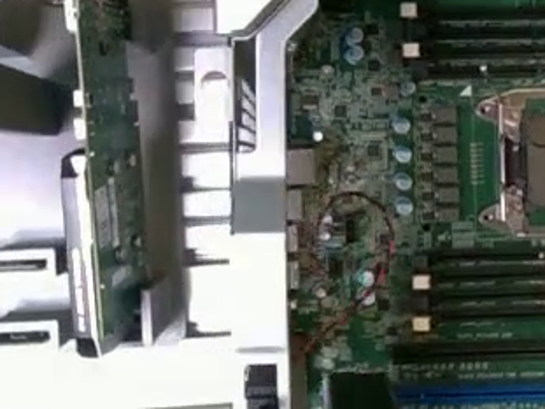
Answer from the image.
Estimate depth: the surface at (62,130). Around 37.5 cm.
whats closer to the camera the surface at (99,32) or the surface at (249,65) The surface at (249,65) is nearer.
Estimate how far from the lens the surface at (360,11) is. The camera is 35.3 cm from the surface at (360,11).
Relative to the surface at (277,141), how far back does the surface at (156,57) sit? It's 15.2 cm deeper.
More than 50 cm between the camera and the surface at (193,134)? no
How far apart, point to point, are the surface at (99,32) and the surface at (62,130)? 8.8 cm or so.
